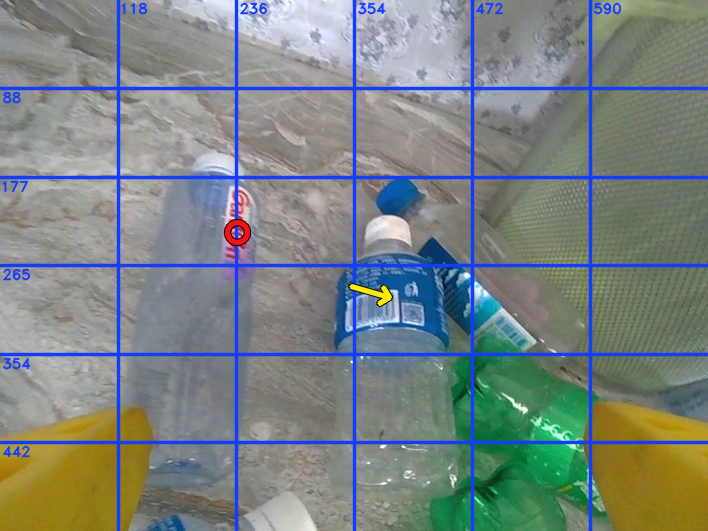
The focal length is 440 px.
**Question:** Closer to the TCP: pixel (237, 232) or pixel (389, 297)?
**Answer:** pixel (389, 297)

